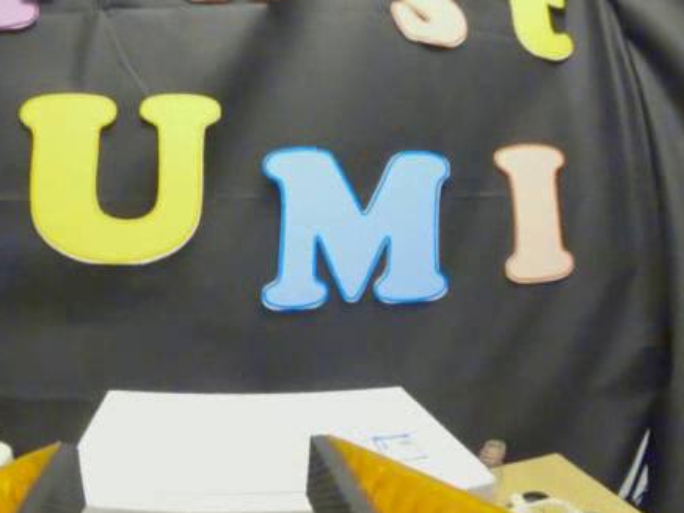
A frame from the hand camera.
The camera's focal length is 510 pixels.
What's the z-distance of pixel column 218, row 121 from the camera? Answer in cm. roughly 85 cm
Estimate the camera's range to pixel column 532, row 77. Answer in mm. roughly 1084 mm
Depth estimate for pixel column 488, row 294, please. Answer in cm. roughly 100 cm
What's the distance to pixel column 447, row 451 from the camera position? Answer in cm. roughly 54 cm
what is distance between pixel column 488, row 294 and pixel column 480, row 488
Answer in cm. roughly 59 cm
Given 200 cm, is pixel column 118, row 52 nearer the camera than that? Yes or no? yes
